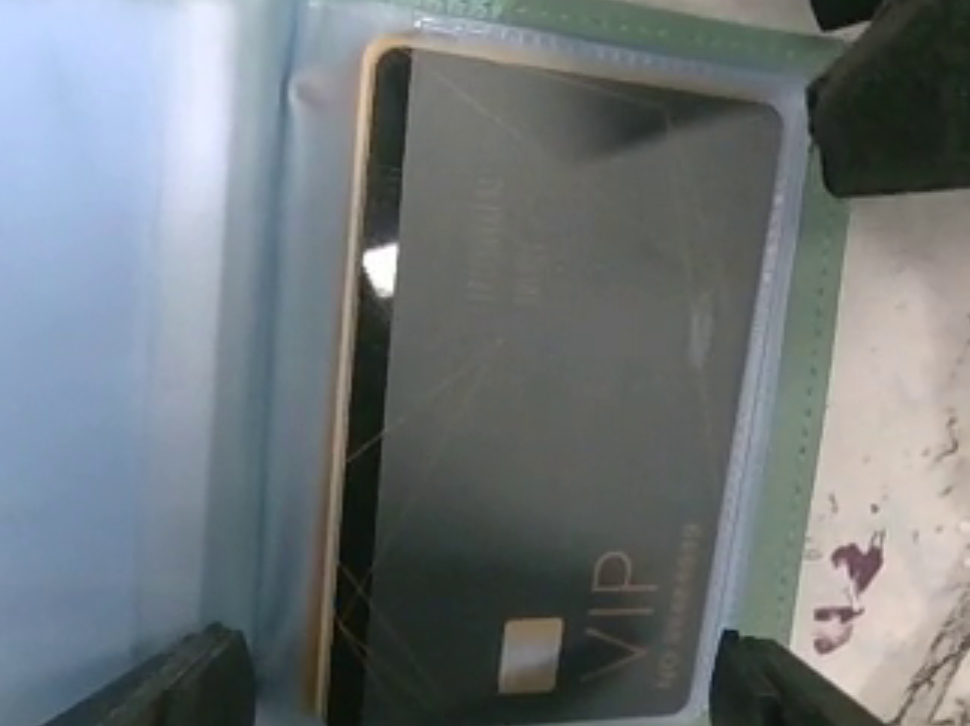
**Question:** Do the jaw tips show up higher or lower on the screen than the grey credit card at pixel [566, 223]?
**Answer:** lower

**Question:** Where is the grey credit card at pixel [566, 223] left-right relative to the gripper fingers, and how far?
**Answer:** 0.011 metres right

